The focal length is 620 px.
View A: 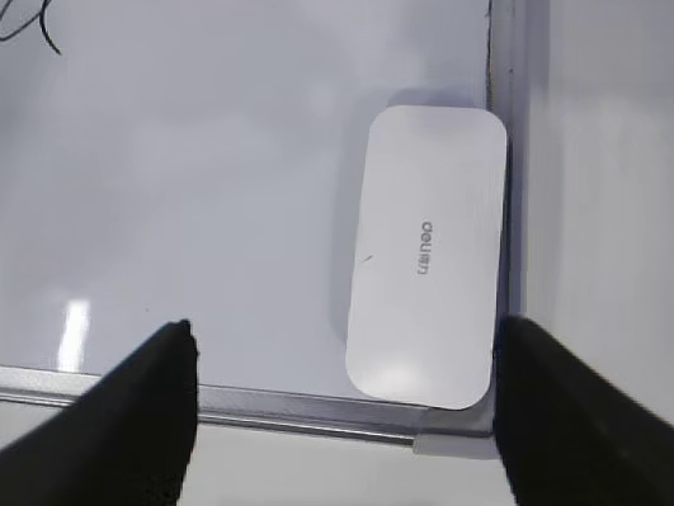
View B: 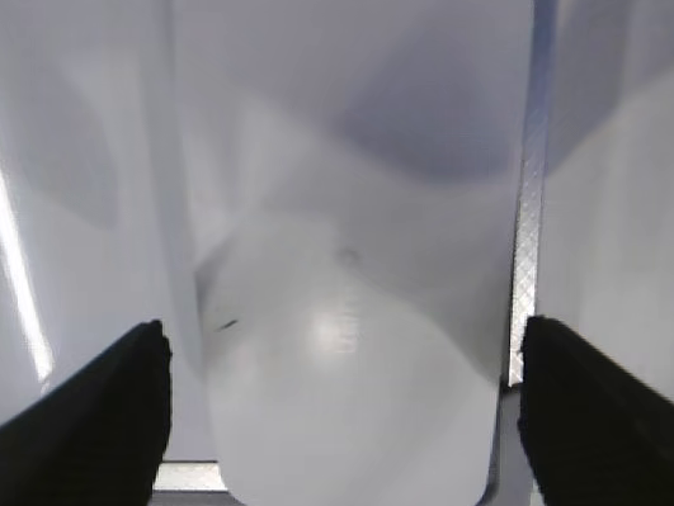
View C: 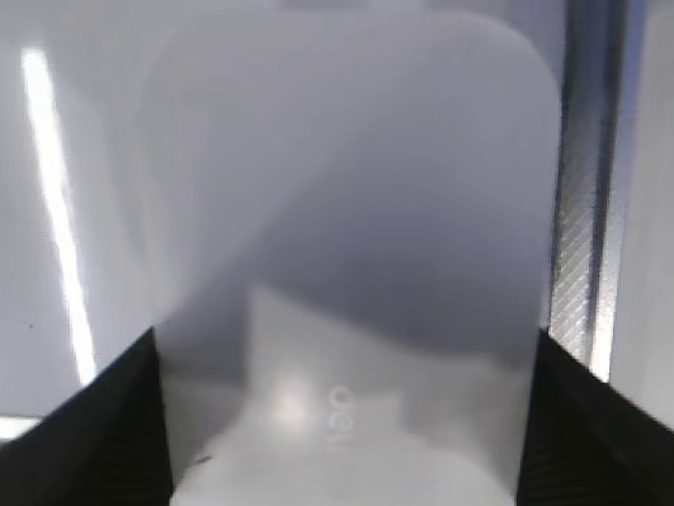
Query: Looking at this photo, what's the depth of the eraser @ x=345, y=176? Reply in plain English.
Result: Along the camera's viewing axis, the eraser @ x=345, y=176 is 8.9 centimetres out.
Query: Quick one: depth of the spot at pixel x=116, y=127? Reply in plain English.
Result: The spot at pixel x=116, y=127 appears at a camera distance of 19.6 centimetres.
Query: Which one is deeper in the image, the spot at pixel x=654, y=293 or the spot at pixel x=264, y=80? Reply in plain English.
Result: Given the spot at pixel x=264, y=80 and the spot at pixel x=654, y=293, the farther one from the lens is the spot at pixel x=654, y=293.
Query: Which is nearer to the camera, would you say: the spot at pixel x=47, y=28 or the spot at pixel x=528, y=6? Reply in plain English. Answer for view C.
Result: Of the spot at pixel x=528, y=6 and the spot at pixel x=47, y=28, the one nearer the lens is the spot at pixel x=528, y=6.
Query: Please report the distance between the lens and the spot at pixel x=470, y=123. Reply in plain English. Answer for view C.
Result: The spot at pixel x=470, y=123 has a depth from the camera of 8.8 centimetres.
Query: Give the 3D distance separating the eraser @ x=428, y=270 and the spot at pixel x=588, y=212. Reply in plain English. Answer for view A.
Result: Taking depth into account, the eraser @ x=428, y=270 and the spot at pixel x=588, y=212 are 8.4 centimetres apart.
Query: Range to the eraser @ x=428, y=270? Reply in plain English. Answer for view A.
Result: The camera is separated from the eraser @ x=428, y=270 by 27.2 centimetres.
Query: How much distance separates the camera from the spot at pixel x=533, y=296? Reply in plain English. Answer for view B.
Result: The spot at pixel x=533, y=296 sits 16.3 centimetres from the camera.
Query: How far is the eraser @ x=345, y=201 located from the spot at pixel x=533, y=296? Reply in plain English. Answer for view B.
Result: As the crow flies, the eraser @ x=345, y=201 to the spot at pixel x=533, y=296 is 6.6 centimetres.
